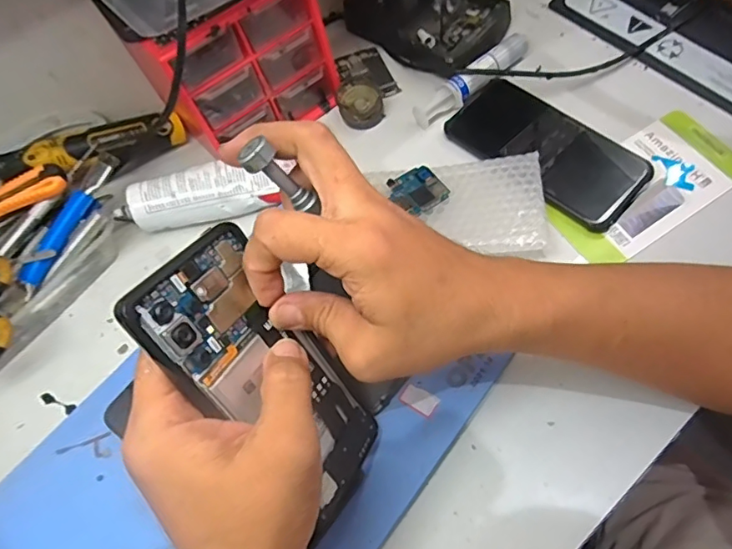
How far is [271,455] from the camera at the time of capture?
225 mm

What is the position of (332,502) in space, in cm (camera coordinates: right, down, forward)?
(-1.7, 12.7, 29.1)

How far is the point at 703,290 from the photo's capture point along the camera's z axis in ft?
0.864

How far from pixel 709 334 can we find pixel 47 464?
0.416 metres

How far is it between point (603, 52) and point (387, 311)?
0.395 meters

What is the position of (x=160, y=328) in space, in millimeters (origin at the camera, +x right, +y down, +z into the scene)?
(-86, 24, 240)

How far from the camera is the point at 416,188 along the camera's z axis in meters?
0.417

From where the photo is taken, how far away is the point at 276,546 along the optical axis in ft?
0.730

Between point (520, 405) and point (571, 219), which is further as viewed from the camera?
point (571, 219)

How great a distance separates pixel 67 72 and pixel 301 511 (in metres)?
0.391

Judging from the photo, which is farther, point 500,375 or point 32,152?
point 32,152

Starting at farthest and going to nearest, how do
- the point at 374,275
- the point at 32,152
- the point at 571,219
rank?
the point at 32,152 > the point at 571,219 > the point at 374,275

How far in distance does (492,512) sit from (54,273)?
0.353m

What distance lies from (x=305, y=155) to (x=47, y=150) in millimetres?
275

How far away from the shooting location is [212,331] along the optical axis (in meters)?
0.258

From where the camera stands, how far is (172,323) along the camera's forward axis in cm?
24.5

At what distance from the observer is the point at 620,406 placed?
319mm

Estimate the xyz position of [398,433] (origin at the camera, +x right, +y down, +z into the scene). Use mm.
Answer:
(22, 103, 333)

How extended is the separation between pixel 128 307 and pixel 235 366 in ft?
0.183

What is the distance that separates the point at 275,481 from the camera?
0.222 m

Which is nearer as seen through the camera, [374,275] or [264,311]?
[374,275]

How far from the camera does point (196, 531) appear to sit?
224mm

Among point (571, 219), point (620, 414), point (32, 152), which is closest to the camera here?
point (620, 414)
